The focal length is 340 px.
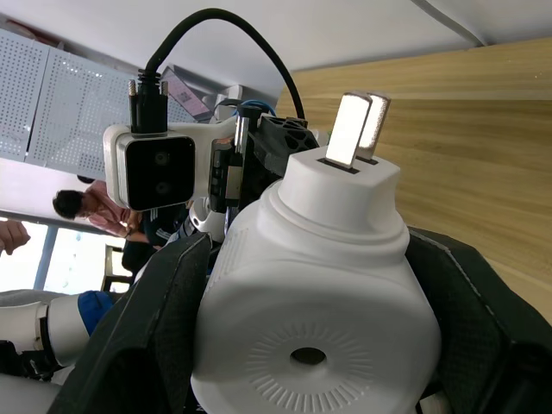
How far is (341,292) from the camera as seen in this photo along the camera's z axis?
6.7cm

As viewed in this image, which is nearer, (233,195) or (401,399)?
(401,399)

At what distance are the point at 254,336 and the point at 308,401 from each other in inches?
0.98

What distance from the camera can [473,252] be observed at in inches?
2.94

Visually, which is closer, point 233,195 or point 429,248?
point 429,248

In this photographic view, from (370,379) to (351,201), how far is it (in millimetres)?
43

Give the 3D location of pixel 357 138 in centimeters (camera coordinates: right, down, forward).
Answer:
(1.7, -1.4, 6.9)

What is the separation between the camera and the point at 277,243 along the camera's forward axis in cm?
7.2

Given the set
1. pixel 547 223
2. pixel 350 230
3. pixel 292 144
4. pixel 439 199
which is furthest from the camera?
pixel 439 199

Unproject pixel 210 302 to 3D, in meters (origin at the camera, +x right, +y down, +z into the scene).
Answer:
(-0.013, 0.020, 0.070)

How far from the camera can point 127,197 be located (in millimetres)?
179

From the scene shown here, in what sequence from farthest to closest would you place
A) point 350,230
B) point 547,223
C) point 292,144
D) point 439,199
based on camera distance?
point 439,199 > point 547,223 > point 292,144 > point 350,230

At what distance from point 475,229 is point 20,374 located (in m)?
0.426

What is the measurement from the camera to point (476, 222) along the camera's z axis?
29.7 cm

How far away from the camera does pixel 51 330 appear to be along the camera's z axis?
31.6 centimetres

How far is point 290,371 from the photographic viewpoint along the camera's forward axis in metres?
0.080

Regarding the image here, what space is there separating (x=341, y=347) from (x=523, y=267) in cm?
25.8

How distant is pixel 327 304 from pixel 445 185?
30.9 centimetres

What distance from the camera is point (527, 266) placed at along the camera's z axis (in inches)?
10.12

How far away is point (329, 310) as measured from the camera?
0.069 m

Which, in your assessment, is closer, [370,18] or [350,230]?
[350,230]

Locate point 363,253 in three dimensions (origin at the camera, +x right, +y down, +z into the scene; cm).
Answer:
(1.8, 1.0, 6.9)
